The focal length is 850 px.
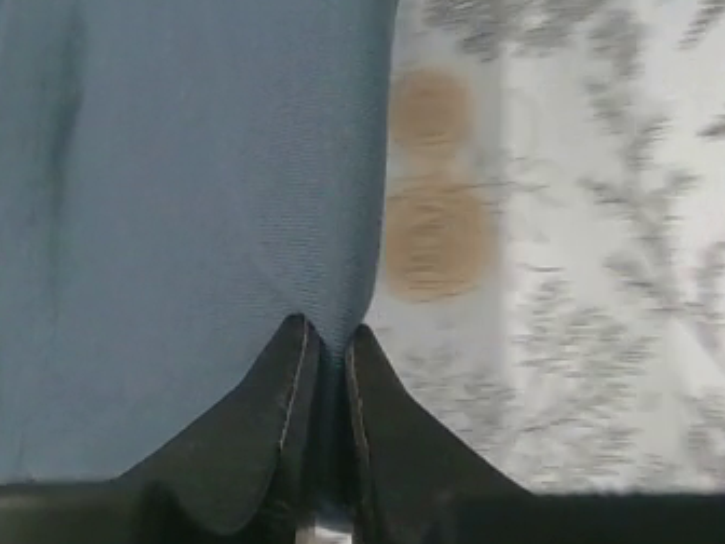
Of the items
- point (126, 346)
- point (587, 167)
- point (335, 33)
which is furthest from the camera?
point (587, 167)

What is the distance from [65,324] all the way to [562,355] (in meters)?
0.15

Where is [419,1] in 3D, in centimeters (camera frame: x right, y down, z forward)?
(1.9, -9.0, 27.7)

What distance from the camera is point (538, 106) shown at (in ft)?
0.89

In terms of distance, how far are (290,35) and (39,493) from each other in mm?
157

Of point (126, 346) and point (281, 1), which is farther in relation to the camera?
point (126, 346)

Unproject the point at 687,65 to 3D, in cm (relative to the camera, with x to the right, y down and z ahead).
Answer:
(10.2, -6.5, 26.6)

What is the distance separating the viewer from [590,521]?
0.110 ft

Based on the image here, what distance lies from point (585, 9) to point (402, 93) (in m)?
0.06

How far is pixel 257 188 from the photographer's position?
0.17m

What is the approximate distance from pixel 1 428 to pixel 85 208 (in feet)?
0.25

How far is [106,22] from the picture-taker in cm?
26.9

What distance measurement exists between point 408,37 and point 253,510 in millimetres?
229

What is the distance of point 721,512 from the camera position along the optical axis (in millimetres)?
34

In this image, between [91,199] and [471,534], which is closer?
[471,534]

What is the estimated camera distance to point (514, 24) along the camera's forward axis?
273 mm

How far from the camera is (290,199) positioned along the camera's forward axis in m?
0.17

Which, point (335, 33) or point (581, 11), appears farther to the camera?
point (581, 11)

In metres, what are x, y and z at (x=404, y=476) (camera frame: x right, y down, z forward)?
(0.004, 0.020, 0.083)

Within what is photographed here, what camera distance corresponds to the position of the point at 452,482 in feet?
0.27

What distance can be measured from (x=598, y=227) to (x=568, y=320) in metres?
0.03

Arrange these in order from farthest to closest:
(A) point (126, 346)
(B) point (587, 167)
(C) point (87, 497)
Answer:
1. (B) point (587, 167)
2. (A) point (126, 346)
3. (C) point (87, 497)

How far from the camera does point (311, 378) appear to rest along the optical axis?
0.404 ft
